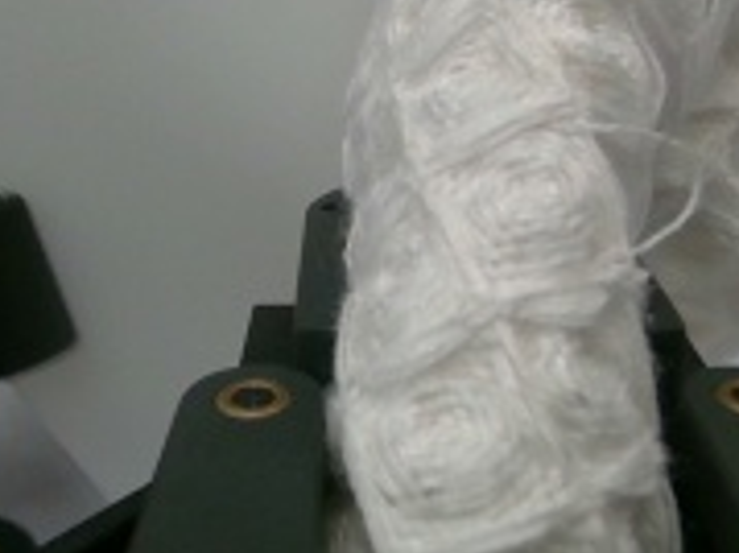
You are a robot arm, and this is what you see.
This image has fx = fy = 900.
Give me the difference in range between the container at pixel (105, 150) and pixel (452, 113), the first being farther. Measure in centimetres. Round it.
6cm.
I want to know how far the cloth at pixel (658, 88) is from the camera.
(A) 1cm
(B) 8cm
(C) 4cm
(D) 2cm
B
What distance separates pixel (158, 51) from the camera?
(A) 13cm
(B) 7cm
A
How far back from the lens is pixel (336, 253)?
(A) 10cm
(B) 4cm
A
